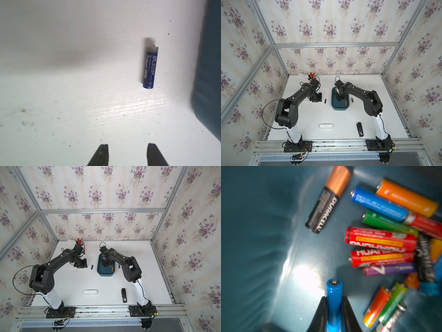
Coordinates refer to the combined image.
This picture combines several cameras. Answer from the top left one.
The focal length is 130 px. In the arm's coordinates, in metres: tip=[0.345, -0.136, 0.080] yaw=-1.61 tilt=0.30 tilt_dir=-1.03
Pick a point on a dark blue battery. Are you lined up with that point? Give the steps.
Dark blue battery: at (150, 67)
Where the gripper would land: (115, 104)
Gap right in the image ≈ 0.040 m
Gap up in the image ≈ 0.046 m
Image right, in the arm's axes = (cos(yaw), sin(yaw)) = (cos(-1.61), sin(-1.61)) = (-0.039, -0.999)
Image up, in the arm's axes = (-sin(yaw), cos(yaw)) = (0.999, -0.039)
Move = gap right * image right + gap up * image up = 0.040 * (-0.039, -0.999) + 0.046 * (0.999, -0.039) = (0.044, -0.042) m
Target = tip + move = (0.345, -0.136) + (0.044, -0.042) = (0.389, -0.178) m
Length of the move = sqrt(0.044^2 + (-0.042)^2) = 0.061 m
Lined up (within 0.02 m)? 0.061 >= 0.02, so no
